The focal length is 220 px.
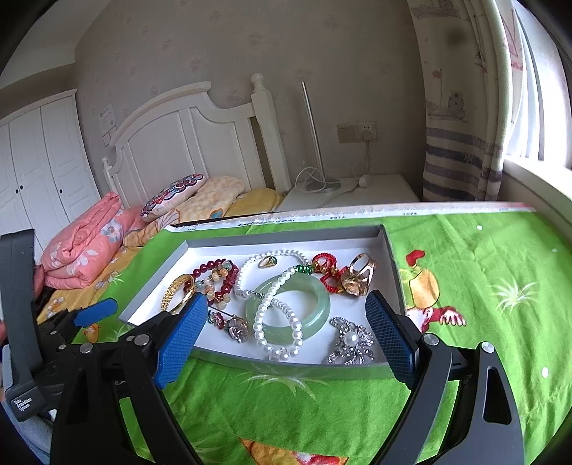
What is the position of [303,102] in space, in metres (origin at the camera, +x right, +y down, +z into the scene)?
(0.070, -0.591, 0.845)

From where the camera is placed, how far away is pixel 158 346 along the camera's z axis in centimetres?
6.2

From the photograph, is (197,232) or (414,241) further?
(197,232)

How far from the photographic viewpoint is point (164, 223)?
0.818 m

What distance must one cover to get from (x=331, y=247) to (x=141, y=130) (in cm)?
145.2

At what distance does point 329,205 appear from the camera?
0.741 m

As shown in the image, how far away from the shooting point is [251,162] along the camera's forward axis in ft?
3.369

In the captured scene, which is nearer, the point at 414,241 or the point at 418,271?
the point at 418,271

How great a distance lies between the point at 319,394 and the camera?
12.7 centimetres

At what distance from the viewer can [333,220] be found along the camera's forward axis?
1.119 feet

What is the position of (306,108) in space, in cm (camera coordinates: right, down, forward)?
(7.6, -52.6, 79.2)

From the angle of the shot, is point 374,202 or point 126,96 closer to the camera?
point 374,202

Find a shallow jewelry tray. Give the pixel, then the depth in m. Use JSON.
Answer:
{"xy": [286, 367], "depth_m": 0.131}

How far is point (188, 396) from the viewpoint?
5.33 inches

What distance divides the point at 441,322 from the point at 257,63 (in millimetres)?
1118

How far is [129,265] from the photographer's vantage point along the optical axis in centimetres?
36.6

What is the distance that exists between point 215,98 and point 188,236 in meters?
0.880

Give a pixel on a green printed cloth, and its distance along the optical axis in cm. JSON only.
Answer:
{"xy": [465, 286], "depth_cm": 16.6}

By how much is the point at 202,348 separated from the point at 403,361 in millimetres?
149
